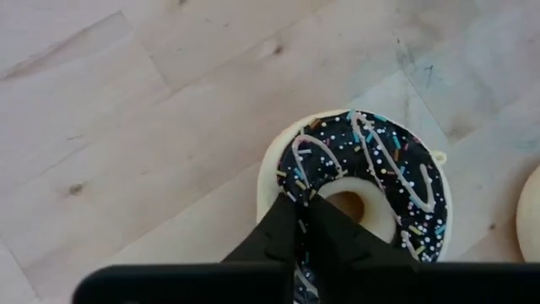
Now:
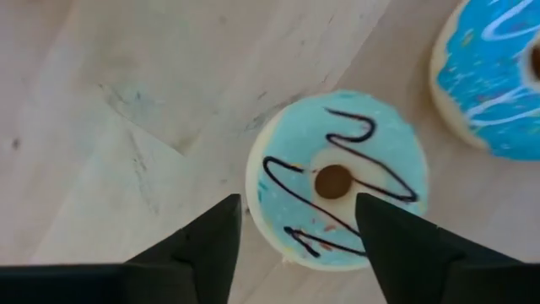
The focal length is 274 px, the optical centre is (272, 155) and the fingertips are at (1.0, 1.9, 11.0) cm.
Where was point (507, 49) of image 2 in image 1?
out of view
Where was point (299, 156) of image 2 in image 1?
out of view
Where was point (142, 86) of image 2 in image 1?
[438, 60]
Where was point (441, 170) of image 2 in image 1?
out of view
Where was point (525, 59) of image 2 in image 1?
out of view
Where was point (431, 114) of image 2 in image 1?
out of view
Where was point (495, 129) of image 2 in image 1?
out of view
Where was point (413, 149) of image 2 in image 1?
out of view
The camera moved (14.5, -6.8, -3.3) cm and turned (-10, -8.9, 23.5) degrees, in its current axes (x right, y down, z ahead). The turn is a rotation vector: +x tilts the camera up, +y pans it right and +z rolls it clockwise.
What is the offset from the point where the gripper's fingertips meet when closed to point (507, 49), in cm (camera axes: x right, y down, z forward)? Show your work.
Same point in image 1: out of view, so can't triangulate
Estimated depth ≈ 10.6 cm
Right of the camera = (x - centre x) × depth / focal length = (507 - 272) × 10.6 / 274 = 9.1 cm
Down from the camera = (y - centre y) × depth / focal length = (49 - 155) × 10.6 / 274 = -4.1 cm
Offset = (right, down, depth) - fingertips = (9.1, -4.1, 10.6) - (1.0, 1.9, 11.0) = (8.1, -6.0, -0.4) cm
Would closing now pinch that exact spot? no
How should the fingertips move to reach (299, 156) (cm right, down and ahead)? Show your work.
Same point in image 1: out of view, so can't triangulate
Estimated depth ≈ 11.7 cm
Right of the camera = (x - centre x) × depth / focal length = (299 - 272) × 11.7 / 274 = 1.2 cm
Down from the camera = (y - centre y) × depth / focal length = (156 - 155) × 11.7 / 274 = 0.0 cm
Offset = (right, down, depth) - fingertips = (1.2, 0.0, 11.7) - (1.0, 1.9, 11.0) = (0.2, -1.9, 0.7) cm
Would closing now pinch that exact spot? maybe
